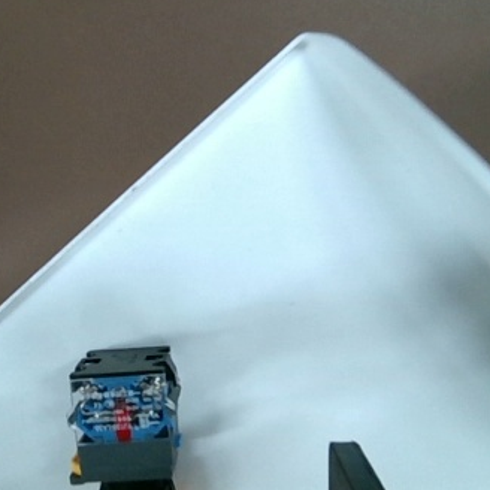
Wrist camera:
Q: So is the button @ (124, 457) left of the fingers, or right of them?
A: Relative to my fingers, the button @ (124, 457) is on my left.
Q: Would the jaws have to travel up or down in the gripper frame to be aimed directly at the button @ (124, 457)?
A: For pointing at the button @ (124, 457), the required vertical shift in the gripper's frame is down.
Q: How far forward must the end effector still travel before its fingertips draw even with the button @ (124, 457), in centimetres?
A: Only counting the approach direction, the button @ (124, 457) is forward of the fingertip plane by 4.2 centimetres.
